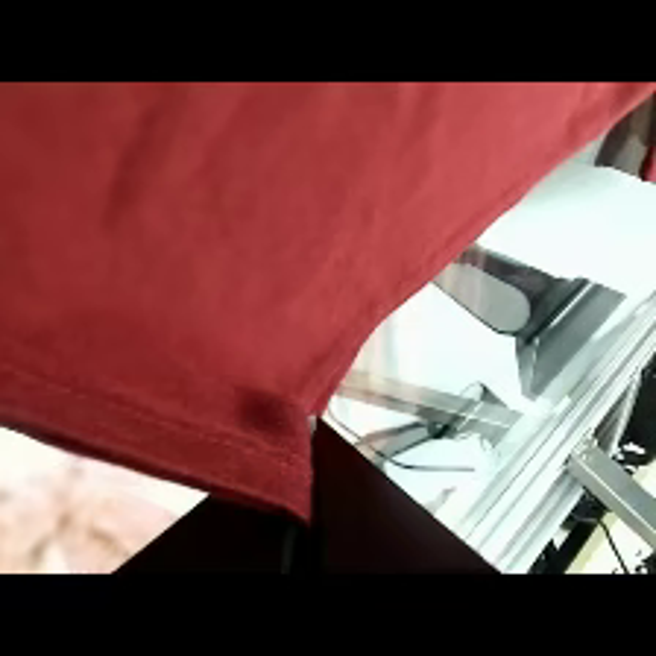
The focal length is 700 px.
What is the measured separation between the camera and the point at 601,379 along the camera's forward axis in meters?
0.594

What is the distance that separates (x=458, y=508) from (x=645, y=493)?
0.186 metres

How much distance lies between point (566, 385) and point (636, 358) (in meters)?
0.149

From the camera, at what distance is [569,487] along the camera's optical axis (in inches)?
26.88

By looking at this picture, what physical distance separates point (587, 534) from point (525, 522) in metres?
0.236

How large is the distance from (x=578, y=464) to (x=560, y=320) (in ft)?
0.463

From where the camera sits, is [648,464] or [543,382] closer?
[543,382]

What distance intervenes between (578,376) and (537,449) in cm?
6.5

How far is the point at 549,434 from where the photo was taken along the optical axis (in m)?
0.552

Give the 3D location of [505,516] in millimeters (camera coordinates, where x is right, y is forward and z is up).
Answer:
(152, 537, -136)

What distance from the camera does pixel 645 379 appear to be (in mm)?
671

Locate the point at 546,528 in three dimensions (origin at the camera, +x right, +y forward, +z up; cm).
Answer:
(22.6, 66.2, -17.8)

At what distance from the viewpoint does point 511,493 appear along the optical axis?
0.537 m

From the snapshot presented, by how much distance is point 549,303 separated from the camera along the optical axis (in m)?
0.474

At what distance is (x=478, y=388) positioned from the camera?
0.433m

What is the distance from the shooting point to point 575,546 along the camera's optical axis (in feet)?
2.716

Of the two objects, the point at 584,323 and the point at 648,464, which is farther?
the point at 648,464

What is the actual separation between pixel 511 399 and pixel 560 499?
0.260 meters

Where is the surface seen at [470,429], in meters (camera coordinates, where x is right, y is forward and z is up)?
(0.103, 0.443, -0.056)

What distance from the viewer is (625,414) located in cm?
68.5
